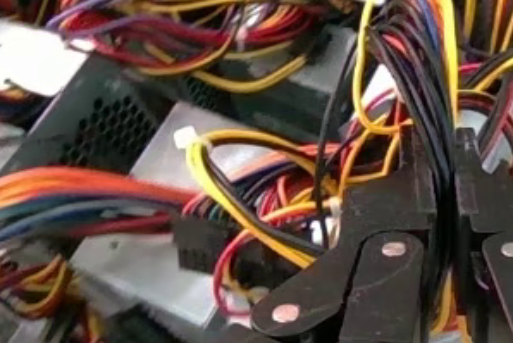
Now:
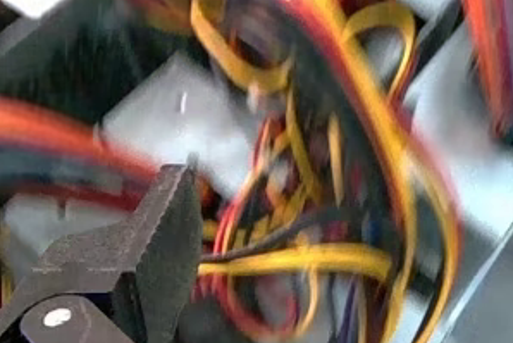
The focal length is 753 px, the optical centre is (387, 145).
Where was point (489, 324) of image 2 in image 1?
out of view
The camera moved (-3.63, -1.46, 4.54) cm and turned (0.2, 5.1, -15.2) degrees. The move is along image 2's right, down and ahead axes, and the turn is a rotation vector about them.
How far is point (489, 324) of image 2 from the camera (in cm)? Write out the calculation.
Match in image 1: out of view, so can't triangulate
Depth ≈ 42.7 cm
